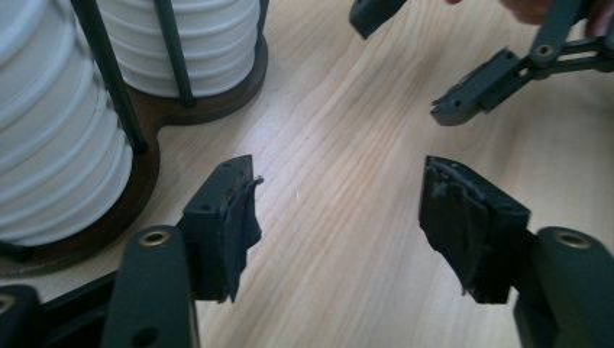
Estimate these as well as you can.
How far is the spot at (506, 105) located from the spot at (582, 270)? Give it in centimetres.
24.9 cm

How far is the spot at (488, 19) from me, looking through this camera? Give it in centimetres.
31.9 cm

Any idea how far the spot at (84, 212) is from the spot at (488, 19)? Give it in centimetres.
37.9 cm

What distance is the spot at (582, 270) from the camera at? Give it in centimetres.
5.8 cm

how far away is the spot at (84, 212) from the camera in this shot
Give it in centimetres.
13.3 cm

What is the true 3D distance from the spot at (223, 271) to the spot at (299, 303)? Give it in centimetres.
9.3 cm

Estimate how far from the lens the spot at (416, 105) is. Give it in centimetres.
23.8 cm

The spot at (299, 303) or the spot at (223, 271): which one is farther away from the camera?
the spot at (299, 303)

